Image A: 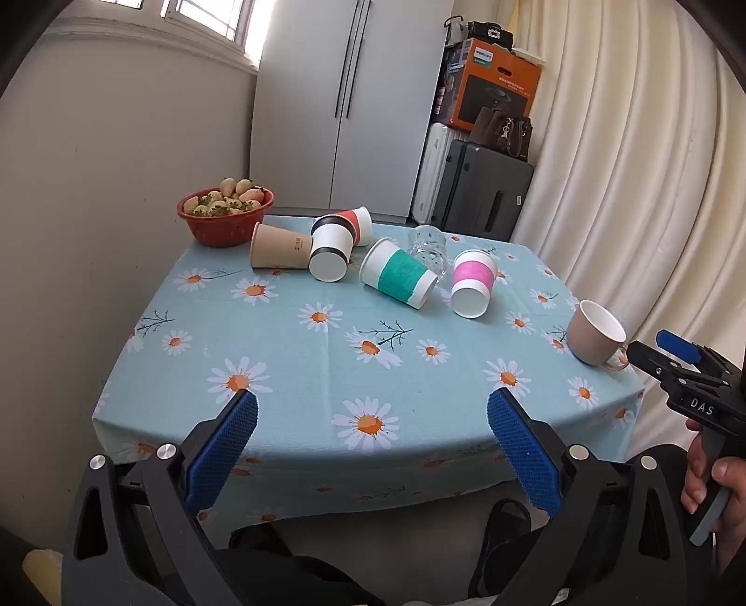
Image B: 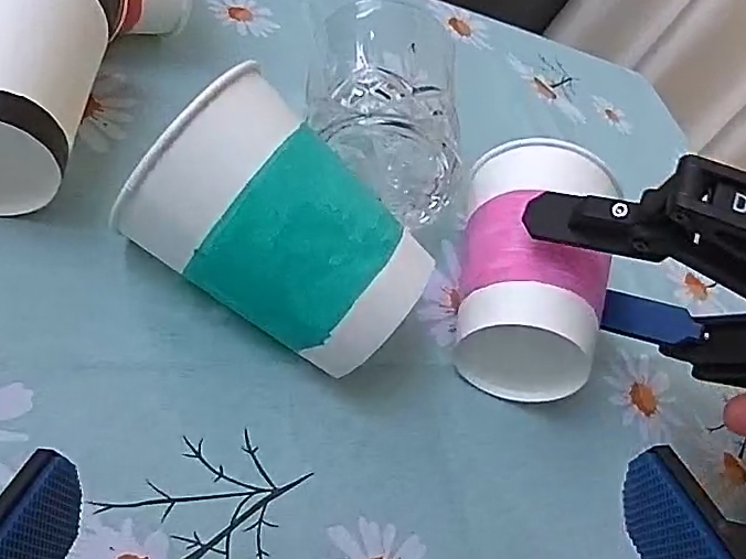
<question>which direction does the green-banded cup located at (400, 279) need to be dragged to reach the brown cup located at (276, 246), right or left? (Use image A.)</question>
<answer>left</answer>
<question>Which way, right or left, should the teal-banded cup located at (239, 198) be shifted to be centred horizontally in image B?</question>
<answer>right</answer>
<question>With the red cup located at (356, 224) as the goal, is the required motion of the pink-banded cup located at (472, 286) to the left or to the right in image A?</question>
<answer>left</answer>
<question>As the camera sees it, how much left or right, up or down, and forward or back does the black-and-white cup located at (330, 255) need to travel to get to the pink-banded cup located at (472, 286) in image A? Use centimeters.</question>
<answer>19.4 right; 4.3 down; 1.0 back</answer>
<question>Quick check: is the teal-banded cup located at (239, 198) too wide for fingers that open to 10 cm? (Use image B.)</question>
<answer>Nope.</answer>
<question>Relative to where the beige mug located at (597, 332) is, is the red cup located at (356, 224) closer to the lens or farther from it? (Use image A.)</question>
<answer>farther</answer>
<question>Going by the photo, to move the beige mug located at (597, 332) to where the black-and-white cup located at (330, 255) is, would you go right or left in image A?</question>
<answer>left</answer>
